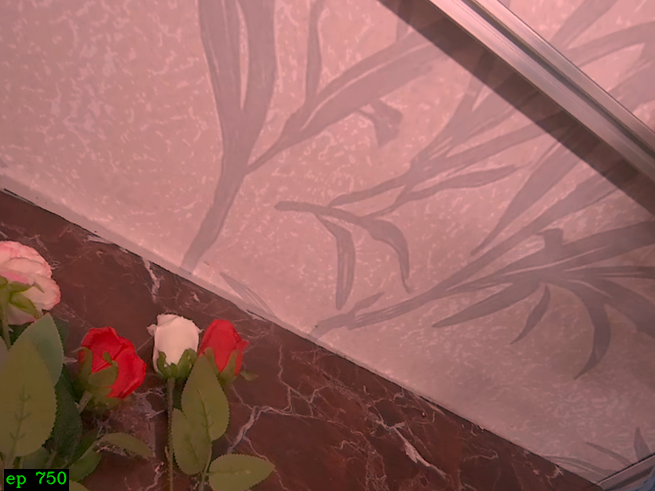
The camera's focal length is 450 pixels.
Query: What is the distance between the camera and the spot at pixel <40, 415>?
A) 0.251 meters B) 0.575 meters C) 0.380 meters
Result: A)
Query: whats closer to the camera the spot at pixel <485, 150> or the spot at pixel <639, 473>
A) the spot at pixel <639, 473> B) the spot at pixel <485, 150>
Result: B)
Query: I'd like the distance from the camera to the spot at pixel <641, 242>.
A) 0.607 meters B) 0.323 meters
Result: A)
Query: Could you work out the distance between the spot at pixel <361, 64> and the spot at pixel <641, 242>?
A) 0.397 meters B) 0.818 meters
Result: A)
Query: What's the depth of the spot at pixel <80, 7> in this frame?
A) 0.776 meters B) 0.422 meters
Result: B)
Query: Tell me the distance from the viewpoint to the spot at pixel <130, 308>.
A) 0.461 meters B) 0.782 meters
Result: A)
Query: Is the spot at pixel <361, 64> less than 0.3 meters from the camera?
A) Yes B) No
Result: B)
